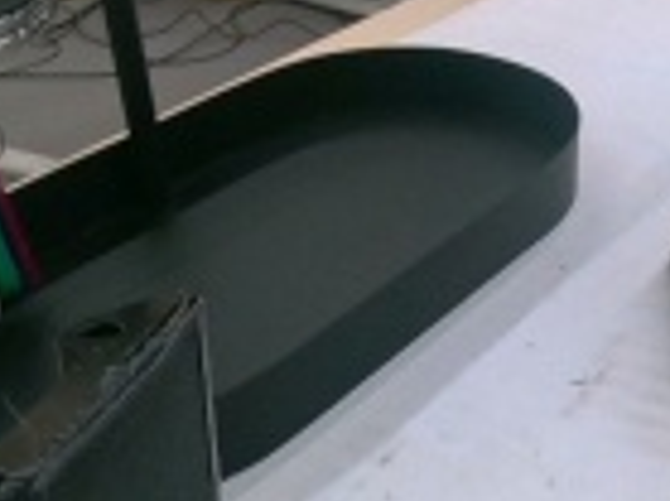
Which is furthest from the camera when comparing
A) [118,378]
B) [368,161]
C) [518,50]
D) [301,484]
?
[518,50]

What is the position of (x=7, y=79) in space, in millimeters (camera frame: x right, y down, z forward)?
(-679, -355, 2371)

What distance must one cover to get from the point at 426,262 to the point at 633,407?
0.082 meters

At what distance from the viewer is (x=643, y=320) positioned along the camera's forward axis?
0.349 meters

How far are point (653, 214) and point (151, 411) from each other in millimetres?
348

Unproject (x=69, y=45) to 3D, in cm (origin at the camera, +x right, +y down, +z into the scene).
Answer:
(-58.4, -45.6, 251.9)

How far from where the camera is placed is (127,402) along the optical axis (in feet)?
0.286

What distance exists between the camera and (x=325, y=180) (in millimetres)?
459

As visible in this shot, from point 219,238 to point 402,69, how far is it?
134mm

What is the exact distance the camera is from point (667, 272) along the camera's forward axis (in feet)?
1.224

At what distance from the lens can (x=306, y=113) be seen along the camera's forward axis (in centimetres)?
49.9

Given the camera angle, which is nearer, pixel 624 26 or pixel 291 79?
pixel 291 79

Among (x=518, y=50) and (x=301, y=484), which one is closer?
(x=301, y=484)

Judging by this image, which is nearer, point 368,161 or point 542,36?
point 368,161

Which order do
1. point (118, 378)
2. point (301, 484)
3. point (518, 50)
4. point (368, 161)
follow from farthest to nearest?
1. point (518, 50)
2. point (368, 161)
3. point (301, 484)
4. point (118, 378)

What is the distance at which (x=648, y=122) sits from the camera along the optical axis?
47.9 cm

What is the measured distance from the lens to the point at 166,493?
0.093 meters

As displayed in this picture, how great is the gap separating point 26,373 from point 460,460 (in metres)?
0.149

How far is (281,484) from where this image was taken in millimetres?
301

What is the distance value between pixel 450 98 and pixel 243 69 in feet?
6.123

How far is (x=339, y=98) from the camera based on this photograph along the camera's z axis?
50.5 centimetres

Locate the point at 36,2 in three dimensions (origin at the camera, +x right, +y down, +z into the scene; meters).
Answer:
(-0.303, -0.254, 1.166)

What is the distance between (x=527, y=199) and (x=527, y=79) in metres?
0.100
